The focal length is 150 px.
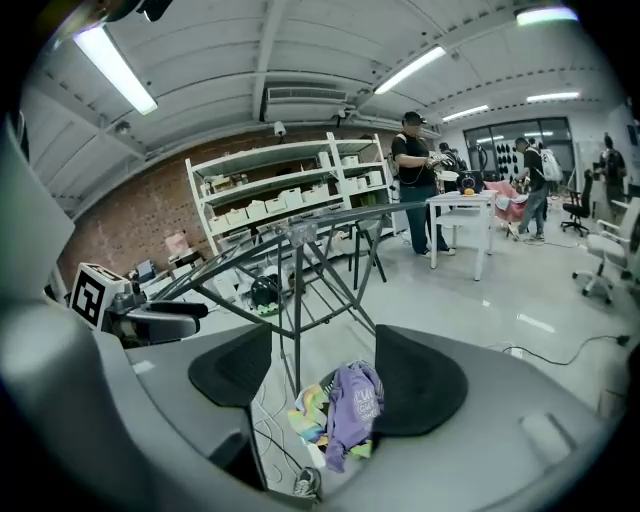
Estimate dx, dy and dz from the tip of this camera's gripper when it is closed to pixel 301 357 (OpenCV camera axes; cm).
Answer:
(-14.0, 69.8, 84.5)

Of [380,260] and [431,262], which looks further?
[380,260]

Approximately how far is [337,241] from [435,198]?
1.310m

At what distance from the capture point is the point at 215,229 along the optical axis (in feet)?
5.364

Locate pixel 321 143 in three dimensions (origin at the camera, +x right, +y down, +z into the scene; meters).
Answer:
(-0.008, -1.571, 1.910)

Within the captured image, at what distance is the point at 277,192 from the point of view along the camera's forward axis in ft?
7.759

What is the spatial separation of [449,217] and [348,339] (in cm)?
147.3

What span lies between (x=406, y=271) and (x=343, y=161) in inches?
73.91

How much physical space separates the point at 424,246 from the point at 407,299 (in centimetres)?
97.3

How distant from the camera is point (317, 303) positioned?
1.529m

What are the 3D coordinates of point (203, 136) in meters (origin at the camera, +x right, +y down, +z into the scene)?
(-1.808, -1.772, 1.612)

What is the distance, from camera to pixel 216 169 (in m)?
1.638

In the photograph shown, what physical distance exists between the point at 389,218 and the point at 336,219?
2.786 m

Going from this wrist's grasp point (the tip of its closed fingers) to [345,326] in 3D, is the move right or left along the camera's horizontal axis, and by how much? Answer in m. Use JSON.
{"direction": "right", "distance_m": 0.196}

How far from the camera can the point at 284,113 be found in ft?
6.077

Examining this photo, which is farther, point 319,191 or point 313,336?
point 319,191

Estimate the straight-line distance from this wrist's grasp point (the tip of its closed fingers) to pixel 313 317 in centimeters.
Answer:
135.3

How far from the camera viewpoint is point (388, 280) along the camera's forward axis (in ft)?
5.121

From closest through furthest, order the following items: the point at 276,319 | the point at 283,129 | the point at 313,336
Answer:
the point at 313,336
the point at 276,319
the point at 283,129

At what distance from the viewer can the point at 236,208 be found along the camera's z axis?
215.7 cm

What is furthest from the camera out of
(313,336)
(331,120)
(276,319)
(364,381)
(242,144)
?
(331,120)

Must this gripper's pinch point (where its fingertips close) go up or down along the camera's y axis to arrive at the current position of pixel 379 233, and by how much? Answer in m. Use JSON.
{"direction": "up", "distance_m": 0.125}

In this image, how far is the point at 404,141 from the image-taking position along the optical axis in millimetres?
1290

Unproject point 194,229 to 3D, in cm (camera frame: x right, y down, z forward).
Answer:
(-202.6, -36.5, 197.9)

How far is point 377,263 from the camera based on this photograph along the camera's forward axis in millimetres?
1468

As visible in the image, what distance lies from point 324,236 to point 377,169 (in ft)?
5.543

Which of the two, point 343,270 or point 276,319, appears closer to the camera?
point 276,319
